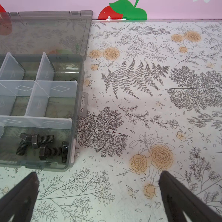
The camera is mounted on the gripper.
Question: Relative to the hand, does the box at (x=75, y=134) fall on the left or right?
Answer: Left.

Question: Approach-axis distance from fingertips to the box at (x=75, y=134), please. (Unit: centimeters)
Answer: About 10.1 centimeters.

